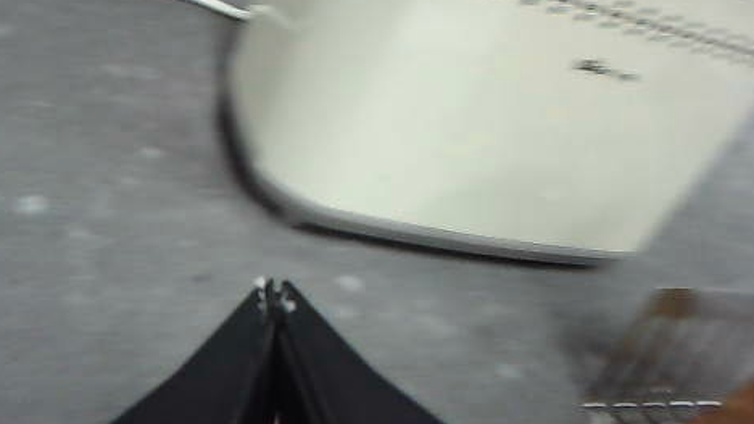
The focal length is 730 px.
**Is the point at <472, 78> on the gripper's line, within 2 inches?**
no

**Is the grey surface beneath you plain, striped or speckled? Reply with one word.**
Speckled

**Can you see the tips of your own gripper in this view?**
Yes, the dark gripper's tips are visible near the bottom of the image.

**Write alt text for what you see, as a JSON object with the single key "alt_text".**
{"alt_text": "Blurry wrist-camera view of a dark gripper over a speckled grey surface, with a large off-white object with a rounded corner above it and part of a brownish wire-like object at the lower right."}

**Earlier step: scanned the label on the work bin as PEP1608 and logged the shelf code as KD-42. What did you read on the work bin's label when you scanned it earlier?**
It read PEP1608.

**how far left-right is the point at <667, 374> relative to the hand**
7.6 inches to the right or so.

